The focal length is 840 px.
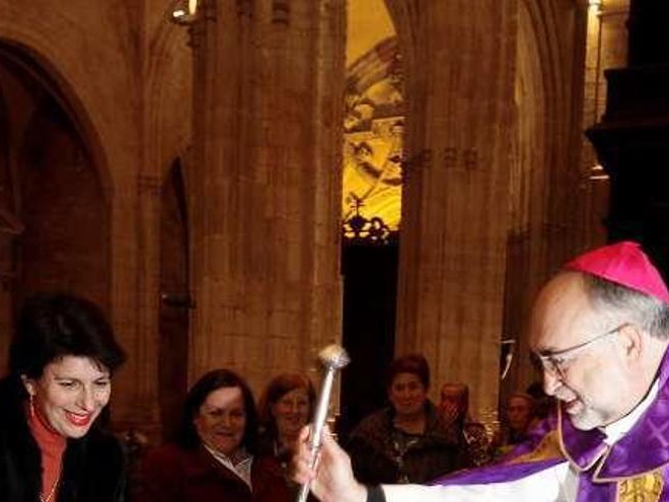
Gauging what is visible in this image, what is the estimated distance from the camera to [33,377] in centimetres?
244

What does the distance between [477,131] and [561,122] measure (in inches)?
334

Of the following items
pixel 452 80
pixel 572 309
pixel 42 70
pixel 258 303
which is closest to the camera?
pixel 572 309

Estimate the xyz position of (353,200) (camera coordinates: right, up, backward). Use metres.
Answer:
(0.55, 1.49, -24.74)

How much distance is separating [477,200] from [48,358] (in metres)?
10.4

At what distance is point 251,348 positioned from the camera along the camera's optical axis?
30.0ft

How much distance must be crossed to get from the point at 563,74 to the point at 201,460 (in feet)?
59.7

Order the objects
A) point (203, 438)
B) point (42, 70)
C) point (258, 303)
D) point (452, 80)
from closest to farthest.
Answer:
point (203, 438), point (258, 303), point (452, 80), point (42, 70)

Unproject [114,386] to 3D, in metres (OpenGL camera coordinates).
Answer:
(-4.81, -2.97, -18.44)

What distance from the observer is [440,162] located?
12.4 m

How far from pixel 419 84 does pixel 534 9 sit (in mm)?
8114

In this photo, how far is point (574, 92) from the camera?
65.6 ft

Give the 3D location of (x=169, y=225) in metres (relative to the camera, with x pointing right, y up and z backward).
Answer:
(-4.76, 0.73, -24.41)

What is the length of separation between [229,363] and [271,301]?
80 centimetres

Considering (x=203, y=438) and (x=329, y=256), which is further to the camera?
(x=329, y=256)

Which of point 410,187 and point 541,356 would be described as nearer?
point 541,356

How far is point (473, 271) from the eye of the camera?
12.1 m

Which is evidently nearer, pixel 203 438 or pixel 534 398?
pixel 203 438

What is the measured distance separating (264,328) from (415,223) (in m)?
4.34

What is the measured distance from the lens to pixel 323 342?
10.0m

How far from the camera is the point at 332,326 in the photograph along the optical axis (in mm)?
10627

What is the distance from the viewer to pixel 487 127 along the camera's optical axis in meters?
12.3

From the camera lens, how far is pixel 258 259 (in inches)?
361
